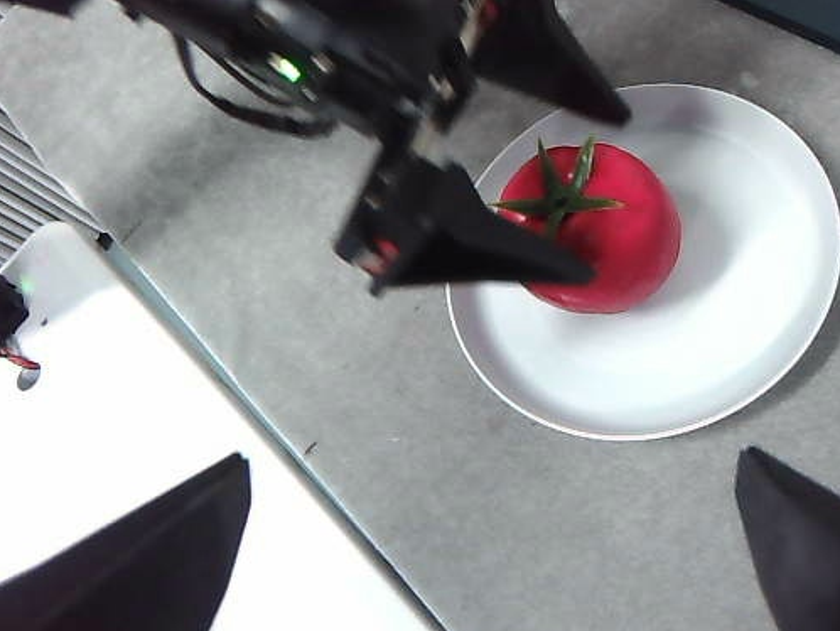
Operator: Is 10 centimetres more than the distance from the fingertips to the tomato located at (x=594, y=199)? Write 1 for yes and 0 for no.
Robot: 0
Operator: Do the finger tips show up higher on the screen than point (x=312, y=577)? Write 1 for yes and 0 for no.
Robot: 1
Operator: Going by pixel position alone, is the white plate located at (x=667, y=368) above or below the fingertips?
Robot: above
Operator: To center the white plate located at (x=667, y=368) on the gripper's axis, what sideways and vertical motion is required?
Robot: 7.9 centimetres to the right, 8.7 centimetres down
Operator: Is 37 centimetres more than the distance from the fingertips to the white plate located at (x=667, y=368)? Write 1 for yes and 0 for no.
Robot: 1
